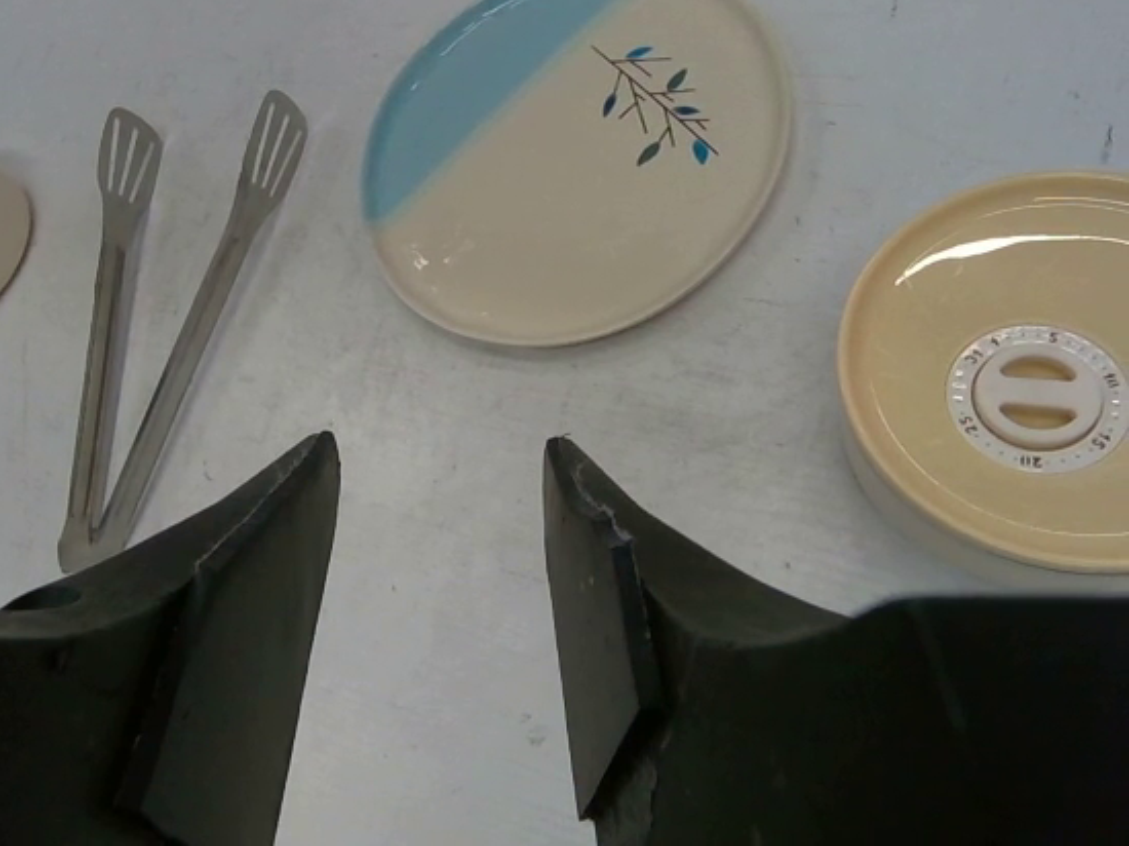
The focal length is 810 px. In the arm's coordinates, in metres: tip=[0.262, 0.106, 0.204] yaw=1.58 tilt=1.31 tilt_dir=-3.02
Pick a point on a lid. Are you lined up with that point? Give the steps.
Lid: pixel (986, 323)
Spot straight below the gripper: (647, 587)
Offset right in the image ≈ 0.119 m
Offset up in the image ≈ 0.059 m
Image right, in the arm's axes = (cos(yaw), sin(yaw)) = (cos(1.58), sin(1.58)) = (-0.009, 1.000)
Image up, in the arm's axes = (-sin(yaw), cos(yaw)) = (-1.000, -0.009)
Move = offset right × image right + offset up × image up = 0.119 × (-0.009, 1.000) + 0.059 × (-1.000, -0.009) = (-0.060, 0.118) m
New position = tip + move = (0.262, 0.106) + (-0.060, 0.118) = (0.202, 0.224) m
Distance to move = √((-0.060)² + 0.118²) = 0.132 m
Lined up (within 0.02 m)? 0.132 ≥ 0.02, so no
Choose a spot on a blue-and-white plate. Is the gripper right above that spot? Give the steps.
Blue-and-white plate: pixel (575, 152)
Spot straight below the gripper: (647, 587)
Offset right in the image ≈ -0.014 m
Offset up in the image ≈ 0.197 m
Image right, in the arm's axes = (cos(yaw), sin(yaw)) = (cos(1.58), sin(1.58)) = (-0.009, 1.000)
Image up, in the arm's axes = (-sin(yaw), cos(yaw)) = (-1.000, -0.009)
Move = offset right × image right + offset up × image up = -0.014 × (-0.009, 1.000) + 0.197 × (-1.000, -0.009) = (-0.197, -0.016) m
New position = tip + move = (0.262, 0.106) + (-0.197, -0.016) = (0.065, 0.090) m
Distance to move = √((-0.197)² + (-0.016)²) = 0.198 m
Lined up (within 0.02 m)? 0.198 ≥ 0.02, so no
